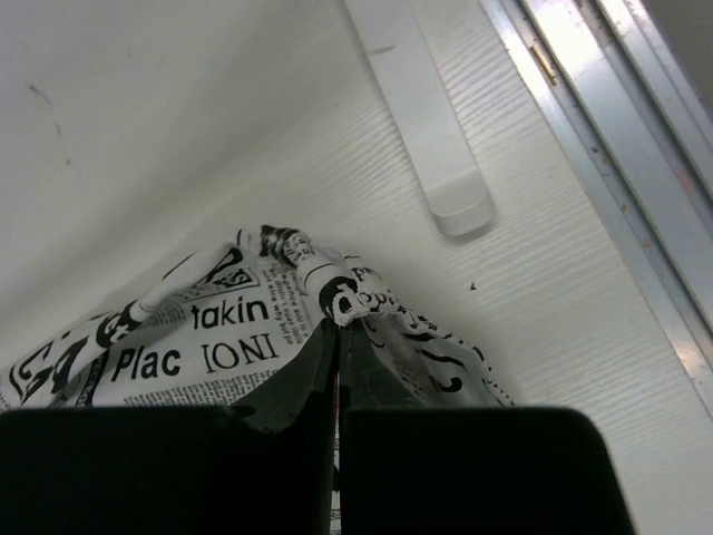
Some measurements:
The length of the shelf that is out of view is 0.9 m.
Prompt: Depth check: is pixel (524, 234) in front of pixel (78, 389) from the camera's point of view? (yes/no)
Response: yes

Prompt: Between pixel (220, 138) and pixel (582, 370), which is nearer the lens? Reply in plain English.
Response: Pixel (582, 370) and pixel (220, 138) differ in depth, and the closer of them is pixel (582, 370).

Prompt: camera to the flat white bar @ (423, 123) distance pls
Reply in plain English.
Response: The flat white bar @ (423, 123) has a depth from the camera of 0.218 m.

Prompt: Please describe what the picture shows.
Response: A black two-jaw gripper is at a piece of white fabric printed with black lettering, on a pale surface with a white bar and metal tracks nearby.

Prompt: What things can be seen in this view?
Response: There is a black gripper, a white cloth printed with black text, a flat white bar, a pale surface and some silvery metal rails.

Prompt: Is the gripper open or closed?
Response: The gripper is closed, with its jaws together.

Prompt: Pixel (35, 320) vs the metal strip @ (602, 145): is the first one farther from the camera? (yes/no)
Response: yes

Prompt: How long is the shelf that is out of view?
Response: The shelf is 0.9 m long.

